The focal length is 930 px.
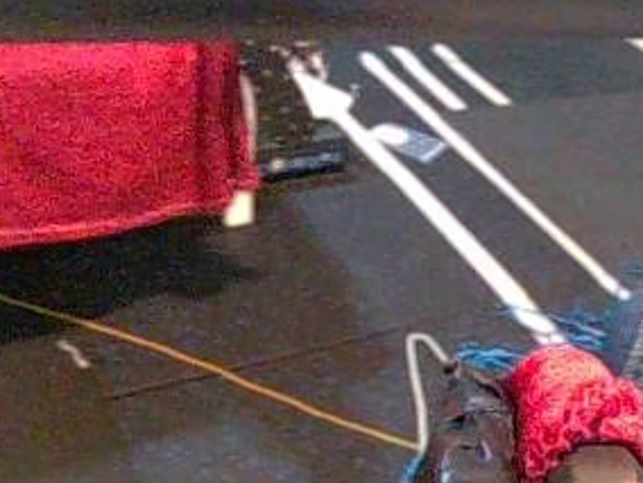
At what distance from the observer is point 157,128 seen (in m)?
1.189

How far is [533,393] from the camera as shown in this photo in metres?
0.084

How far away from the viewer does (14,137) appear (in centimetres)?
112.1

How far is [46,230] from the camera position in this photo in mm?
1153

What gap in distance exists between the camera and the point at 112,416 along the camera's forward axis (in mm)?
1183

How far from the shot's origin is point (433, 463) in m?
0.080

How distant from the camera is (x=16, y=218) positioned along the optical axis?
1144 mm

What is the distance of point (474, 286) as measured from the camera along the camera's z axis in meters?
1.460

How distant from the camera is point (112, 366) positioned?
1.249m
